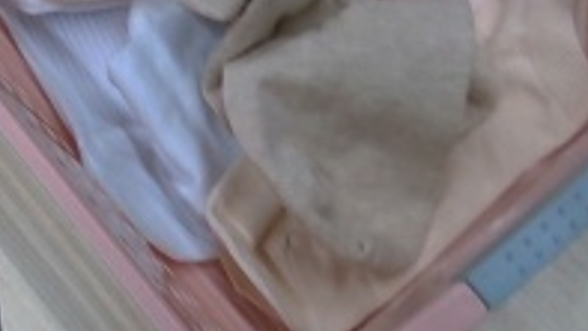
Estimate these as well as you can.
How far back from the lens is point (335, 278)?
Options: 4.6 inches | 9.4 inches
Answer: 9.4 inches
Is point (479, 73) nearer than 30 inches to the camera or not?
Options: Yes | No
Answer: Yes
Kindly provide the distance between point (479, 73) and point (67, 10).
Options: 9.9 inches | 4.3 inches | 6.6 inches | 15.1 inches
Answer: 6.6 inches
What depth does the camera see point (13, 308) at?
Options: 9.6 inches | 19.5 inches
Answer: 9.6 inches
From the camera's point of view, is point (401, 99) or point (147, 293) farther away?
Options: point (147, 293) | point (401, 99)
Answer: point (401, 99)
